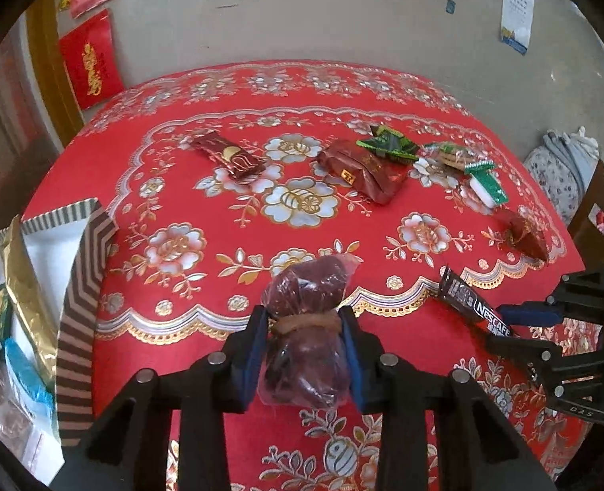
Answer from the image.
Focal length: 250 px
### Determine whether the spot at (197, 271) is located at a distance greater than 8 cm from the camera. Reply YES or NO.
YES.

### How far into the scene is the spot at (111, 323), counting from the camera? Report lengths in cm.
The camera is 12.2 cm from the spot at (111, 323).

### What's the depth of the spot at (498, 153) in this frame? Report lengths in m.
Maybe 0.300 m.

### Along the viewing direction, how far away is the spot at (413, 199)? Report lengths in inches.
It's about 8.1 in away.

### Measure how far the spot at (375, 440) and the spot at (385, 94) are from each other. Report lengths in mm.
Best guess: 467 mm.

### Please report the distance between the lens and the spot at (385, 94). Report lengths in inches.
About 14.0 in.

